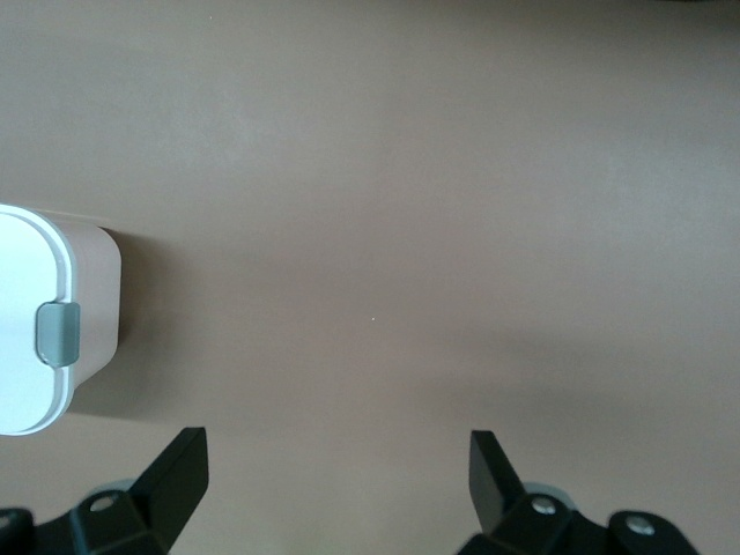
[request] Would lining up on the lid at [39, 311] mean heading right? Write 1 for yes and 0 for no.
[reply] 0
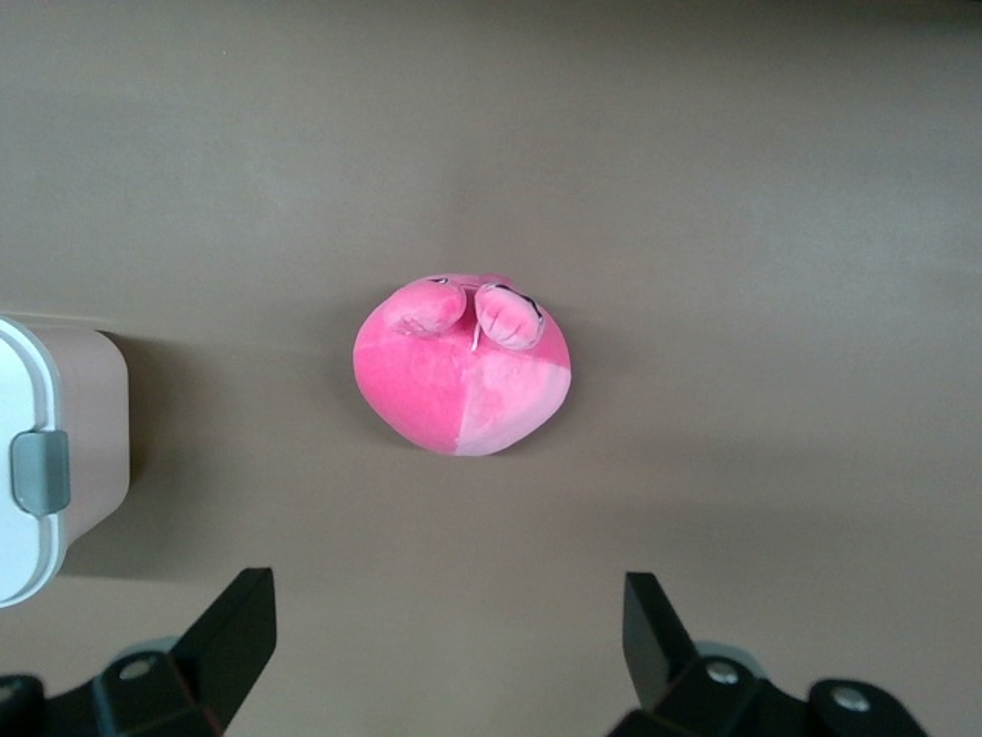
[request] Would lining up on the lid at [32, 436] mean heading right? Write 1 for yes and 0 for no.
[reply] 0
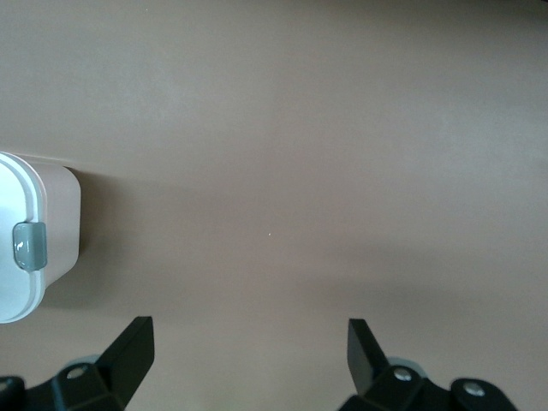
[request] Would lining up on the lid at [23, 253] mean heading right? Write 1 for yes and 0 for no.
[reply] 0
